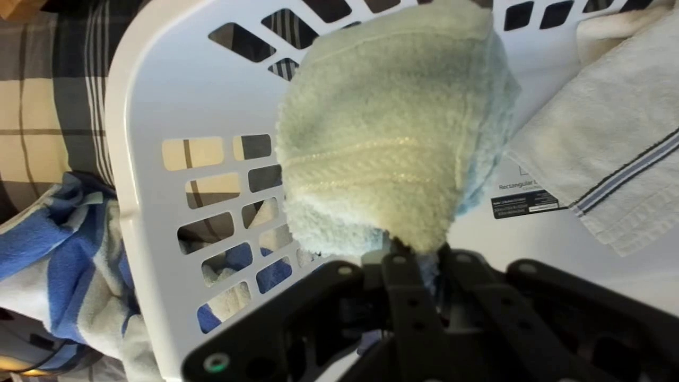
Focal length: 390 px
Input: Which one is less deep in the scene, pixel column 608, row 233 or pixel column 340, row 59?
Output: Pixel column 340, row 59.
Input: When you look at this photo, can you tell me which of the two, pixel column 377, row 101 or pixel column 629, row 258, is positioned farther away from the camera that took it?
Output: Pixel column 629, row 258.
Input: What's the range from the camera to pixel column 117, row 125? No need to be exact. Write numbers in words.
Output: Twenty-seven centimetres.
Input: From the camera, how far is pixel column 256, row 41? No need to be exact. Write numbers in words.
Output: Thirty centimetres.
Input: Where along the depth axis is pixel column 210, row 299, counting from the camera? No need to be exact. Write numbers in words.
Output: Thirty-three centimetres.
